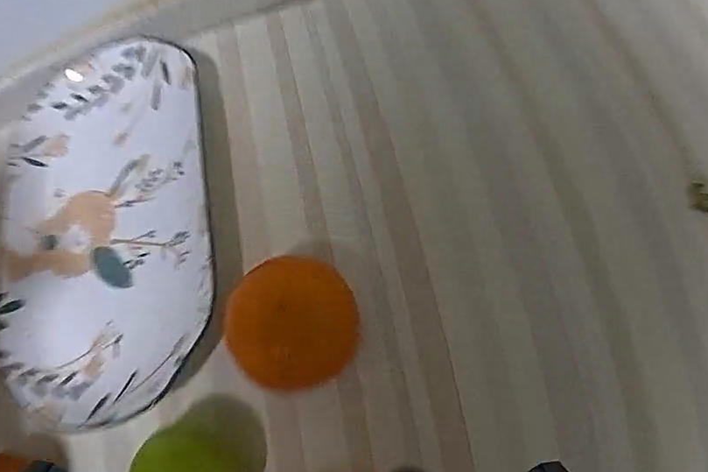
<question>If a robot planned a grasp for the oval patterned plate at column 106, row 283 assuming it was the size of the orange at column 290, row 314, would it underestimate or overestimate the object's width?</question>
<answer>Underestimate</answer>
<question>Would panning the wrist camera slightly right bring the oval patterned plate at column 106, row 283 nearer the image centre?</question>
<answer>No</answer>
